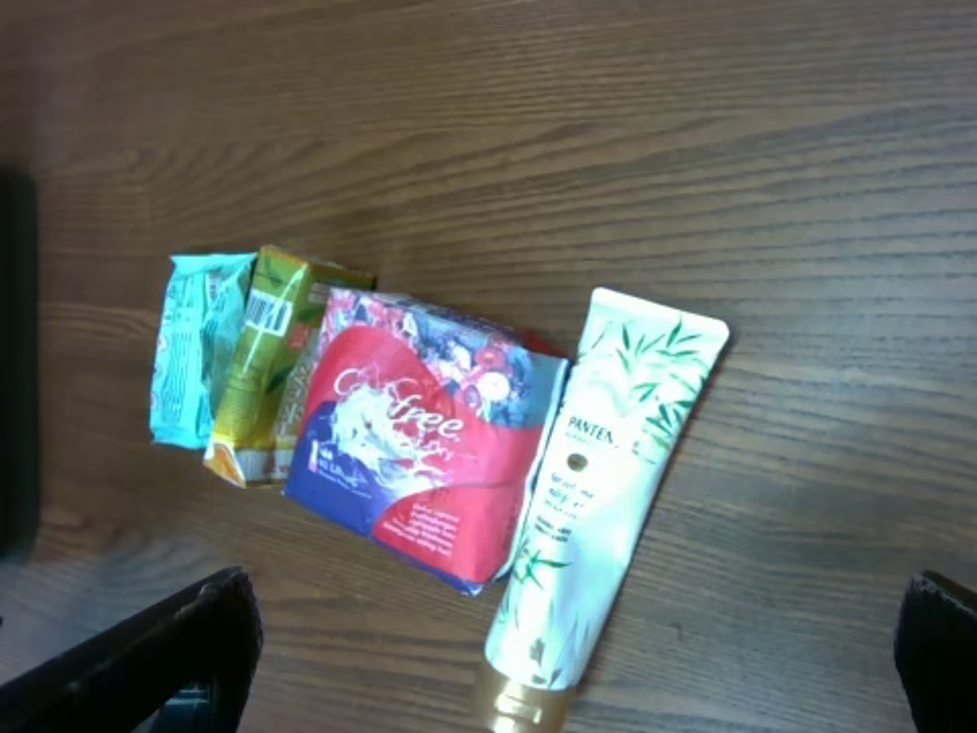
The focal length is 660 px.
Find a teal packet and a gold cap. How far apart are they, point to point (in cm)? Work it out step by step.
Teal packet: pixel (202, 318), depth: about 42.9 cm
Gold cap: pixel (520, 701), depth: about 29.6 cm
Difference across the image: about 28.4 cm
Depth difference = 42.9 - 29.6 = 13.3 cm
Distance = sqrt(difference across the image^2 + depth difference^2) = sqrt(28.4^2 + 13.3^2) = 31.4 cm
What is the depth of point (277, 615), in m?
0.419
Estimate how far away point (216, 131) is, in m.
0.472
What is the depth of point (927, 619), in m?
0.087
